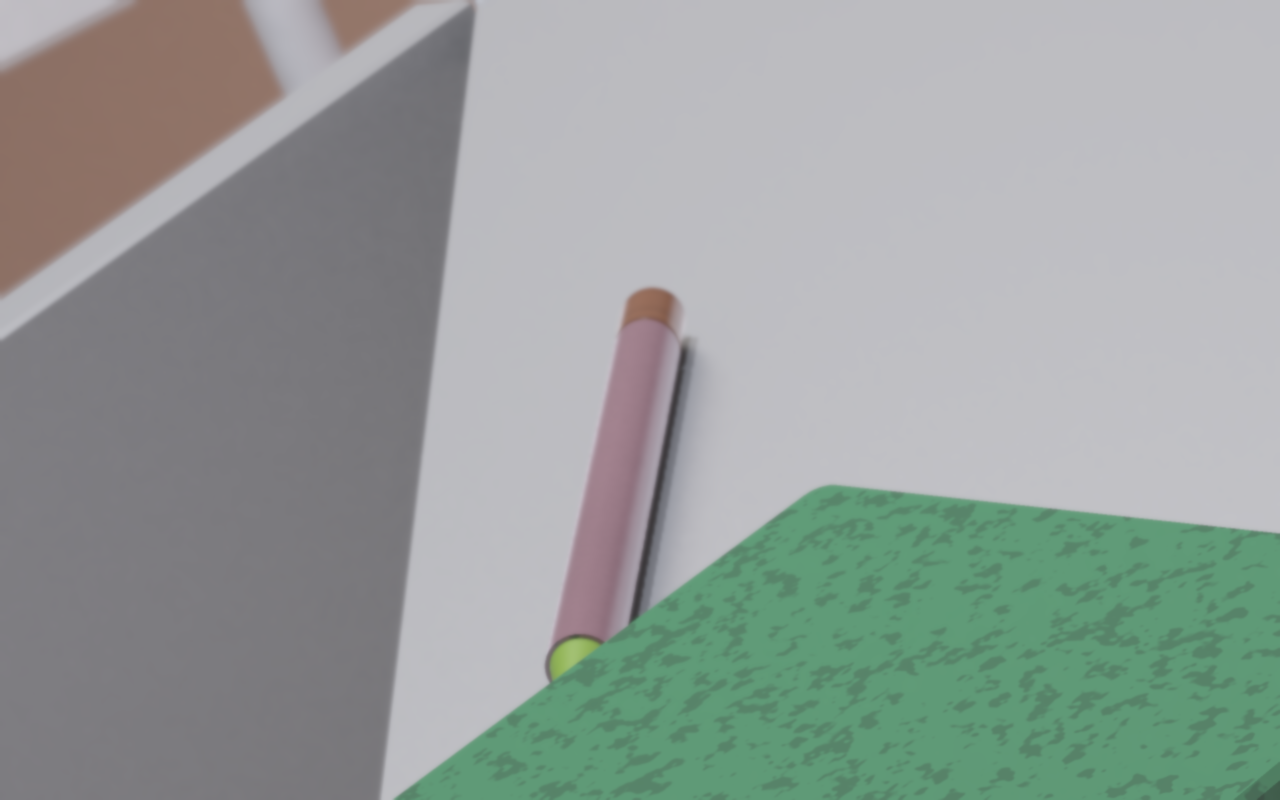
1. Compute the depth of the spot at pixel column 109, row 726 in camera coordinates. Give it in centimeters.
90.2
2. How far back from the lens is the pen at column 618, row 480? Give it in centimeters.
70.2
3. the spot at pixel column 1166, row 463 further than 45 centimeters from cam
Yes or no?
yes
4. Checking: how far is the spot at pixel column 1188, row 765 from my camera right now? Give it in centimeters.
53.3
